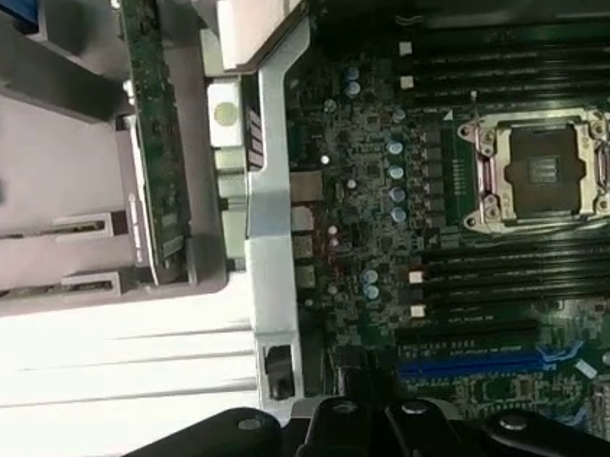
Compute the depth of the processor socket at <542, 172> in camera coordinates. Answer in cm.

34.4

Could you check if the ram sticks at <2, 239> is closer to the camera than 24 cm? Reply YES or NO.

NO

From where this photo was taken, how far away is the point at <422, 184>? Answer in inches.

13.7

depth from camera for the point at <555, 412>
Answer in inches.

14.0

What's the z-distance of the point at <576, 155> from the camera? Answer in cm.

34.2

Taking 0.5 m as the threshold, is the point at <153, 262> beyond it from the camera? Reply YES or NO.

NO

